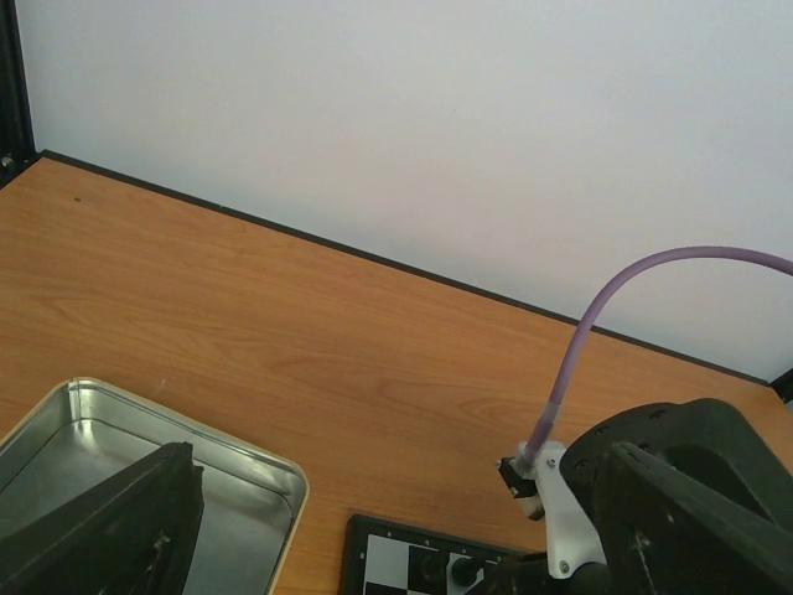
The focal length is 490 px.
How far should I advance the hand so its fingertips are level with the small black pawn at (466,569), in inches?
Approximately 6.9 in

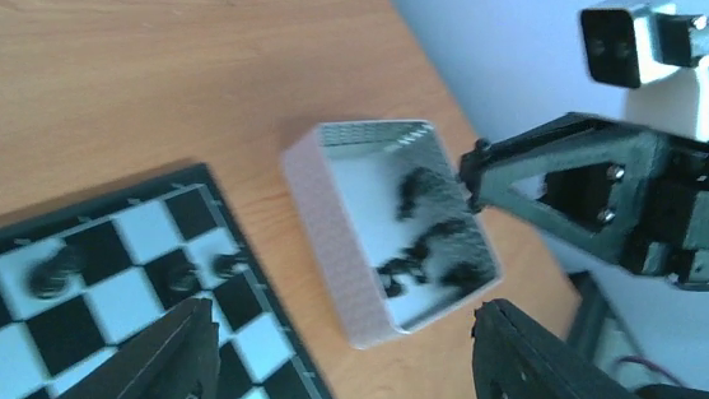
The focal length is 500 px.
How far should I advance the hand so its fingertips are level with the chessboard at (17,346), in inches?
Approximately 3.8 in

